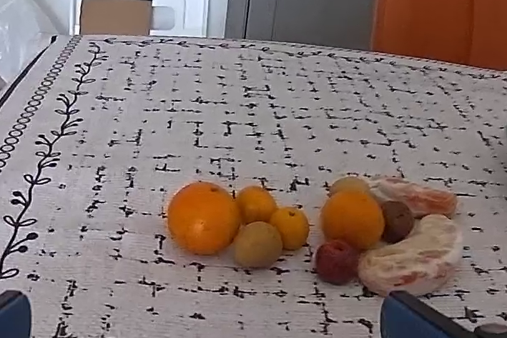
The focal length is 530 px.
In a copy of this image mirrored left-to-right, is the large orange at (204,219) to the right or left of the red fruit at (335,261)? right
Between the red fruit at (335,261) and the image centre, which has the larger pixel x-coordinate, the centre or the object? the object
